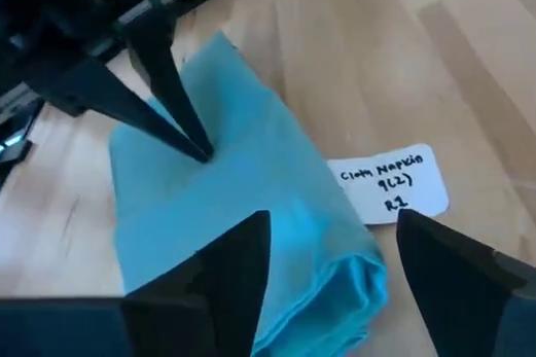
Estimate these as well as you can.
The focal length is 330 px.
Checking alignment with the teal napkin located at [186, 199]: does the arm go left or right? left
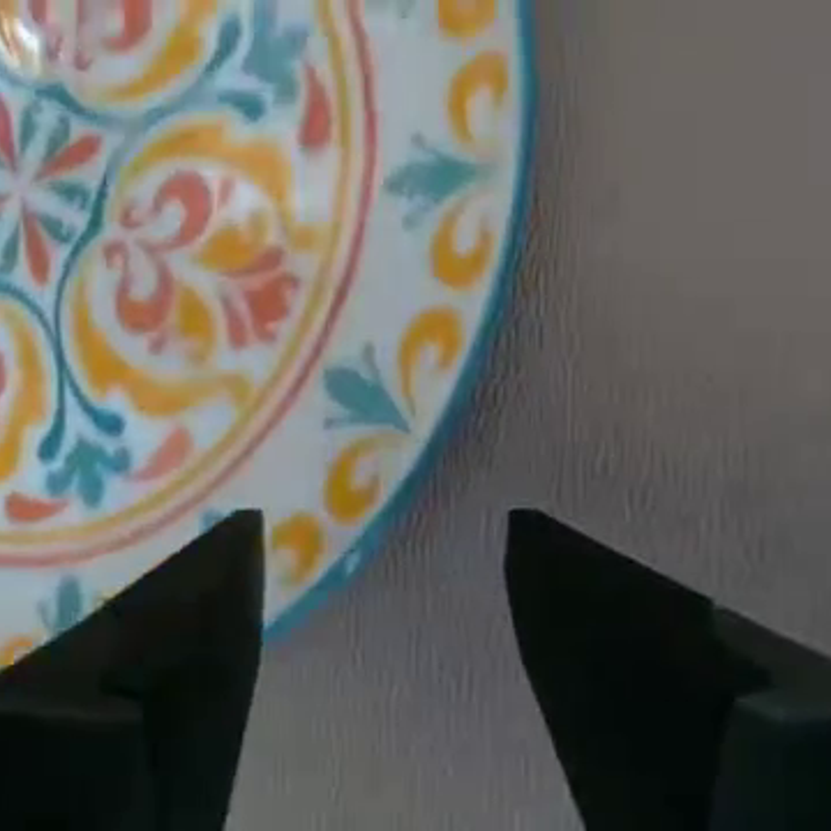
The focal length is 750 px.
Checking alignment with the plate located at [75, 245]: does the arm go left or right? left
